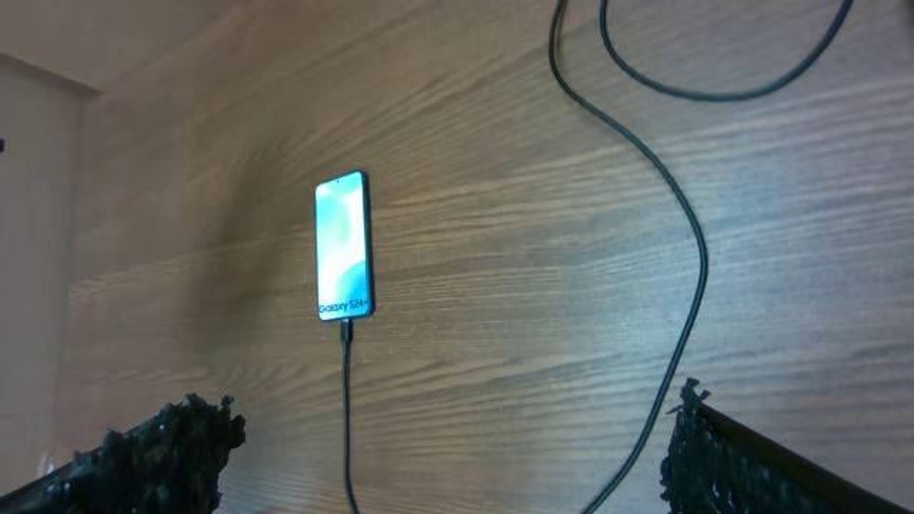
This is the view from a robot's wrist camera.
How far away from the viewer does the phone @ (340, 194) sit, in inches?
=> Depth: 20.2 in.
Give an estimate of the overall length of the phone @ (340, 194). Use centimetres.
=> 15.6 cm.
